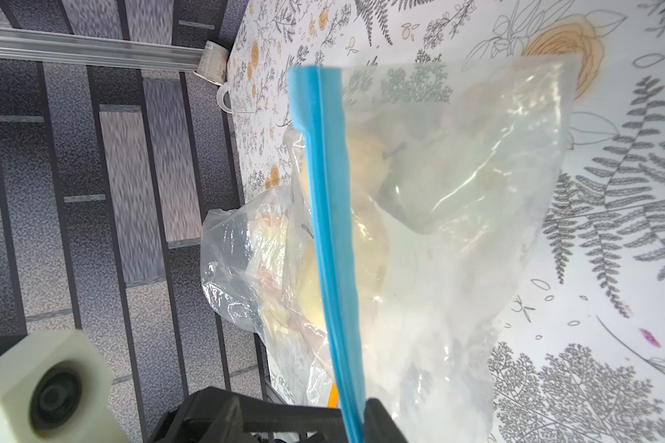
Question: What is the lateral distance, with direction, from the gripper tips to the floral table cover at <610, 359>?
Answer: 157mm to the right

Question: Tool tip moves 25mm along its heading. Still short of the floral table cover afterwards?
Answer: yep

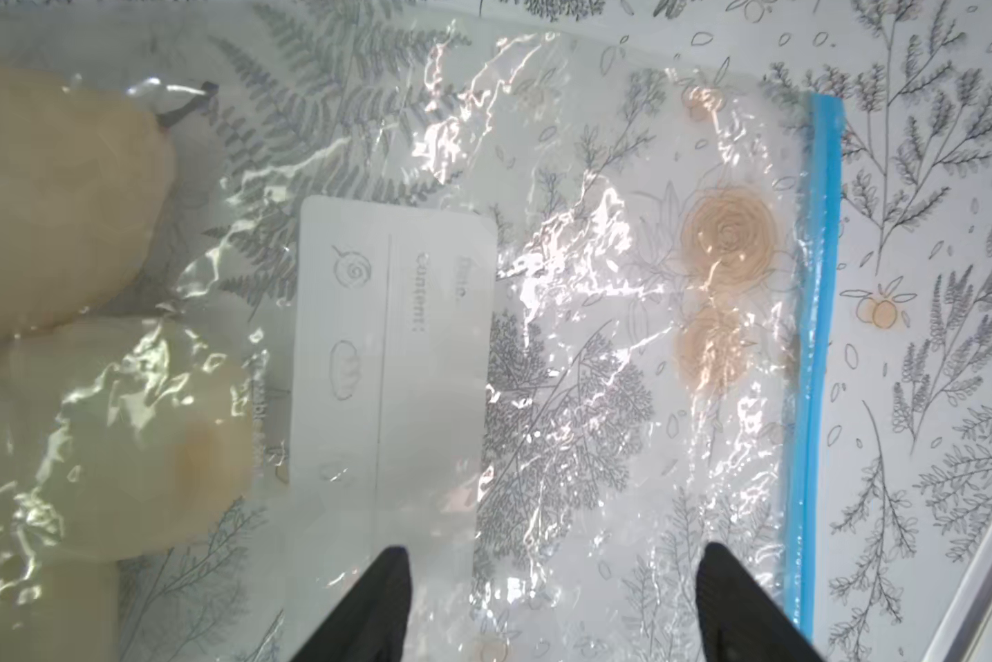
Question: What is the lateral distance, with direction, from the gripper tips to the blue zip strip?
Answer: 112mm to the right

Question: Tool tip moves 300mm along its heading. Still short of the blue zip strip afterwards?
Answer: nope

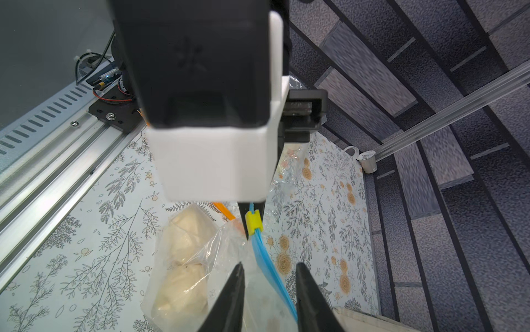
Question: What is the lateral distance, with direction, from the gripper tips to the floral table cover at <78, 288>?
Answer: 250mm to the left

Question: Tool tip moves 100mm along its heading. Still short of the floral table cover afterwards?
Answer: nope

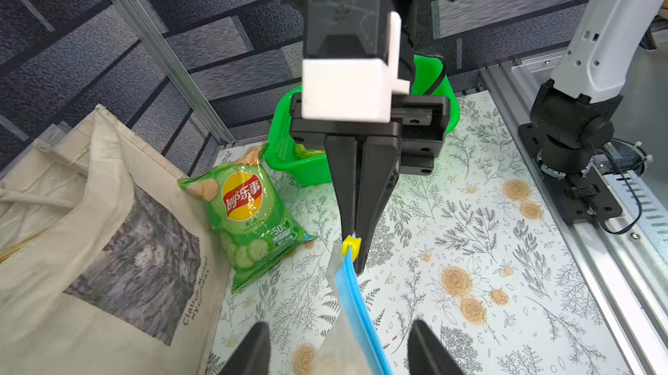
Question: What is the lateral distance, with direction, from the gripper tips to the bag at <75, 339>?
Answer: 269mm to the left

Question: Tool tip moves 150mm along its heading. Still short of the green crisp packet at <258, 227> afterwards?
Answer: yep

